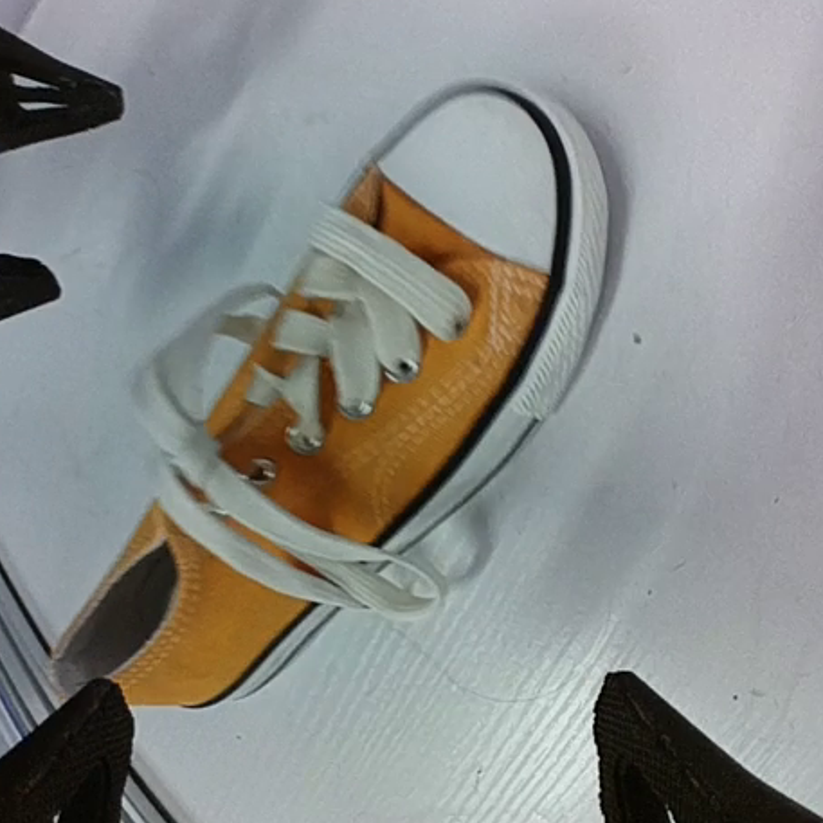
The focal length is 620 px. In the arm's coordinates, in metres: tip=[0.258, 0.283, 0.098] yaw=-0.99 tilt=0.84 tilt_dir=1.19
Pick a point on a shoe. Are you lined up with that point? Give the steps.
Shoe: at (422, 343)
Spot straight below the gripper: (542, 622)
Offset right in the image: about -0.017 m
Offset up in the image: about 0.077 m
Image right, in the arm's axes = (cos(yaw), sin(yaw)) = (cos(-0.99), sin(-0.99)) = (0.549, -0.836)
Image up, in the arm's axes = (-sin(yaw), cos(yaw)) = (0.836, 0.549)
Move = offset right * image right + offset up * image up = -0.017 * (0.549, -0.836) + 0.077 * (0.836, 0.549) = (0.055, 0.056) m
Target = tip + move = (0.258, 0.283) + (0.055, 0.056) = (0.313, 0.339) m
Distance to move = sqrt(0.055^2 + 0.056^2) = 0.078 m
Lined up (within 0.02 m)? 0.078 >= 0.02, so no
